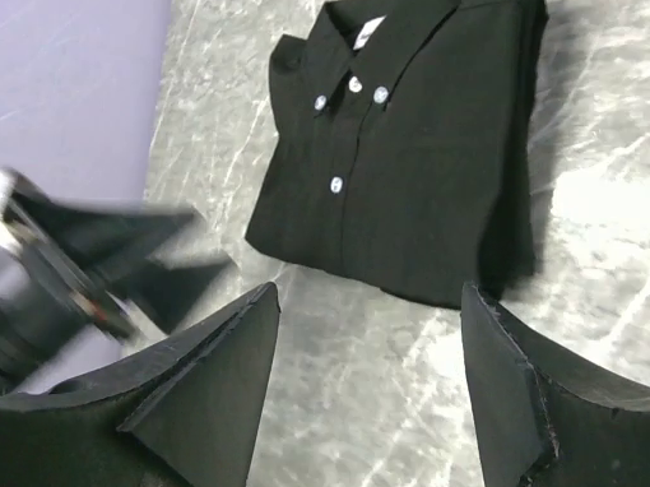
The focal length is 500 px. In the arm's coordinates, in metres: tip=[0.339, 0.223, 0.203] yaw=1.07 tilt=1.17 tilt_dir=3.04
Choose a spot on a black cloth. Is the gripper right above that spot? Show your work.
Black cloth: pixel (395, 190)
Where the gripper would land: (603, 301)
Gap right in the image ≈ -0.119 m
Gap up in the image ≈ 0.076 m
Image right, in the arm's axes = (cos(yaw), sin(yaw)) = (cos(1.07), sin(1.07)) = (0.480, 0.877)
Image up, in the arm's axes = (-sin(yaw), cos(yaw)) = (-0.877, 0.480)
Move = gap right × image right + gap up × image up = -0.119 × (0.480, 0.877) + 0.076 × (-0.877, 0.480) = (-0.124, -0.068) m
Target = tip + move = (0.339, 0.223) + (-0.124, -0.068) = (0.215, 0.155) m
Length of the move = √((-0.124)² + (-0.068)²) = 0.141 m
Lined up (within 0.02 m)? 0.141 ≥ 0.02, so no
